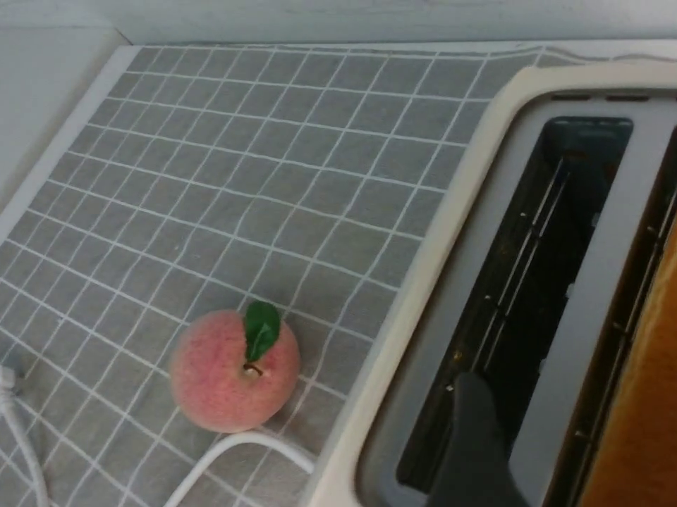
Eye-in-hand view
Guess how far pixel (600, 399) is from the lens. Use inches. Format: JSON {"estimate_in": 7}
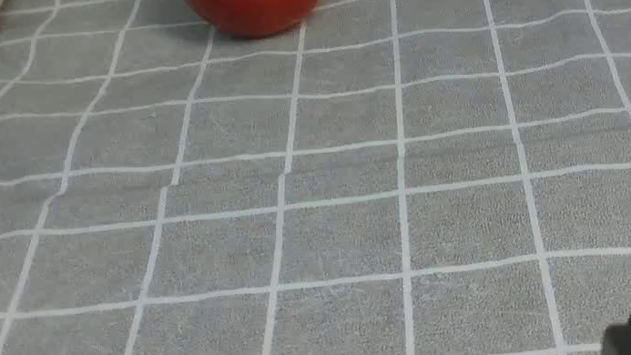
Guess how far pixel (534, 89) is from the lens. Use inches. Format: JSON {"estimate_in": 14}
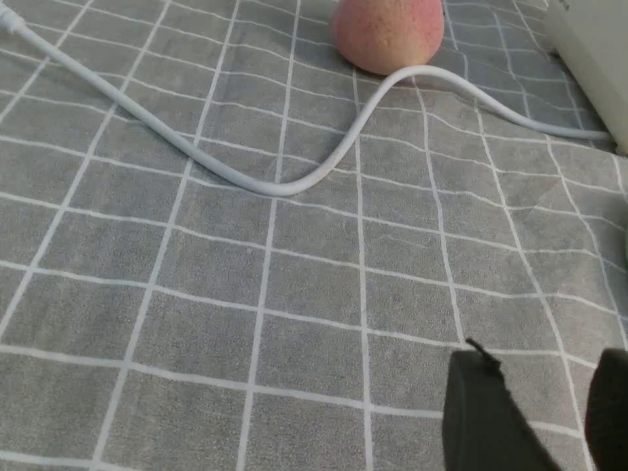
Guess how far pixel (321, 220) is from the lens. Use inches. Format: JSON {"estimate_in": 12}
